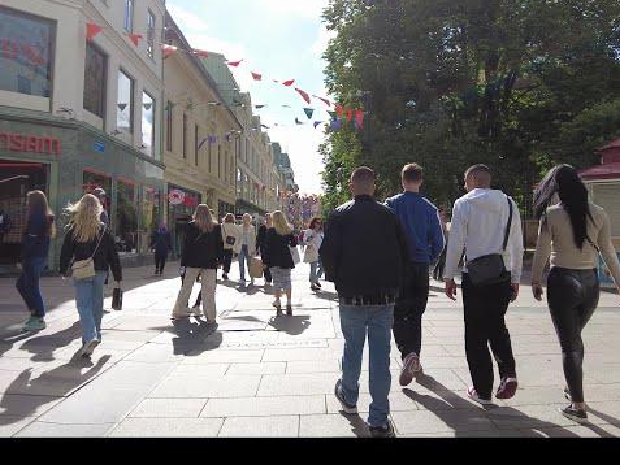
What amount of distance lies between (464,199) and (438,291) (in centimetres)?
766

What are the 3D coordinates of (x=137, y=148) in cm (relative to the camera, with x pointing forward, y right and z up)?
(2077, -660, 322)

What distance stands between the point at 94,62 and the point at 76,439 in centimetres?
1599

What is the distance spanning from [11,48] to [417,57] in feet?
41.7

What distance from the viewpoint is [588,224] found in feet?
13.0

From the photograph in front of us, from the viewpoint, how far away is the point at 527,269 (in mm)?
17381

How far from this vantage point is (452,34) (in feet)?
63.2

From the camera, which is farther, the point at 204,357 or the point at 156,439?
the point at 204,357

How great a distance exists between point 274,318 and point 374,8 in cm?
1495

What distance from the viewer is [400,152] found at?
1849 cm

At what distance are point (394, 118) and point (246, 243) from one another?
9167 mm

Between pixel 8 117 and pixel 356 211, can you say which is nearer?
pixel 356 211

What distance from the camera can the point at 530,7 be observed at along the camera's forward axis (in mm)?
18617

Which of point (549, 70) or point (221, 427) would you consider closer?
point (221, 427)

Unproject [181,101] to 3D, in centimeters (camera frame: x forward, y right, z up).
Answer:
(2700, -644, 656)

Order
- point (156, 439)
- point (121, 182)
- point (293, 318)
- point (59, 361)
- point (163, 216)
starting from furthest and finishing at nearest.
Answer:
1. point (163, 216)
2. point (121, 182)
3. point (293, 318)
4. point (59, 361)
5. point (156, 439)

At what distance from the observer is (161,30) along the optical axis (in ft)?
78.8

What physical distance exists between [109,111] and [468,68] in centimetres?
1279

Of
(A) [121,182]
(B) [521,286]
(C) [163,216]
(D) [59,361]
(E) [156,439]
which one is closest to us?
(E) [156,439]

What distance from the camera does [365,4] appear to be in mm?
20283

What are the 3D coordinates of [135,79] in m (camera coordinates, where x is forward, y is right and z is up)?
(20.72, -6.69, 5.88)

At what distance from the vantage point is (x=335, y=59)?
71.9 feet

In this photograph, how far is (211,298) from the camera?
26.0ft
